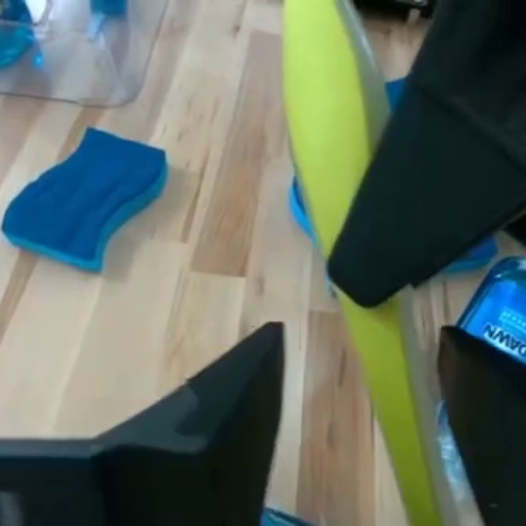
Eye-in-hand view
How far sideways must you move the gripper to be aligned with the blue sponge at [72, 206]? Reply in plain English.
About 183mm to the left.

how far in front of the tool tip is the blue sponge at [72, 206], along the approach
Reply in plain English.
The blue sponge at [72, 206]: 216mm.

